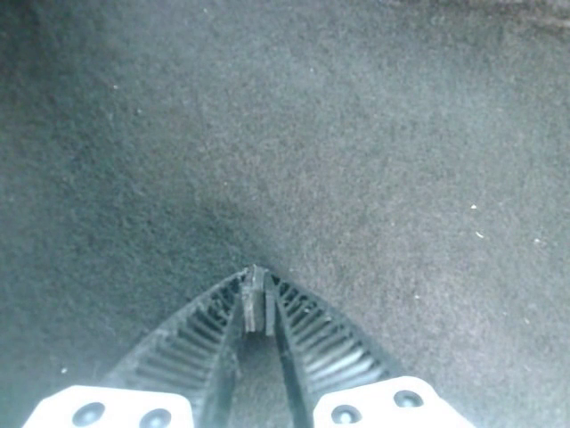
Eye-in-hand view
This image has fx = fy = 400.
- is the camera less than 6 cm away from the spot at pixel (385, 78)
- No
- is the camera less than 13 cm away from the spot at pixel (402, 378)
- Yes
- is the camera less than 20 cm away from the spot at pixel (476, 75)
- Yes
